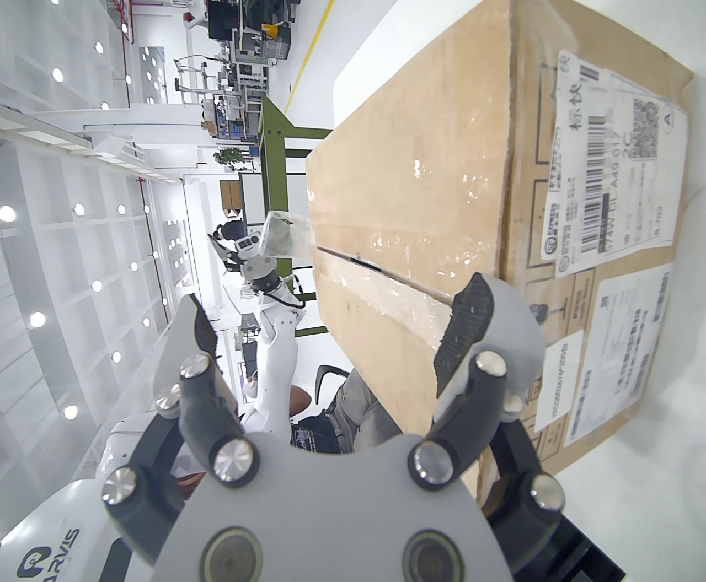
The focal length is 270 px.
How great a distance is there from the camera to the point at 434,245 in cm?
12.8

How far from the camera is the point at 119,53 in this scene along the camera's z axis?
4604 mm

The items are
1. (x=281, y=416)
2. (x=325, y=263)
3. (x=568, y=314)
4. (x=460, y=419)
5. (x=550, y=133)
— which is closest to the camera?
(x=460, y=419)

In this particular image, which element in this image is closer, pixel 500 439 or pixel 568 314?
pixel 500 439

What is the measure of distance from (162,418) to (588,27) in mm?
193

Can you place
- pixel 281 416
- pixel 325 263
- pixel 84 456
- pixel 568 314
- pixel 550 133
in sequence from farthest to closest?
pixel 84 456 > pixel 281 416 > pixel 325 263 > pixel 568 314 > pixel 550 133

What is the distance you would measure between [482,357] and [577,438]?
0.143 meters

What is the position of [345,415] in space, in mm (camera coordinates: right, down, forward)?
(9, 488, 926)

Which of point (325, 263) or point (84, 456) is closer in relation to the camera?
point (325, 263)

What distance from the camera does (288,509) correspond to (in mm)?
48

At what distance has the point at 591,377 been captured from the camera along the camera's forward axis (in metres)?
0.130

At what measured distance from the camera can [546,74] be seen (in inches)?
3.04

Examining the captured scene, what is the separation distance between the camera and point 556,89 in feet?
0.262

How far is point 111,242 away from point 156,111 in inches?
103.03

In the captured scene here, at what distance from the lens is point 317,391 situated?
1.131m

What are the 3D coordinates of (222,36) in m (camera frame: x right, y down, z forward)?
(-1.472, -3.007, 3.054)

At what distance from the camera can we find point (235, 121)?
4779mm

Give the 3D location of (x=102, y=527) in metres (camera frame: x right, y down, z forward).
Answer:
(-0.262, 0.274, 0.252)

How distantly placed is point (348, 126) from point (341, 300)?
0.167 meters

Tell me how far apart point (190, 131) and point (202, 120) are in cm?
28.9

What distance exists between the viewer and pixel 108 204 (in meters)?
4.990

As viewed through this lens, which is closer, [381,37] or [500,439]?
[500,439]

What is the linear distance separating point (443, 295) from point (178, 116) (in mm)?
6029
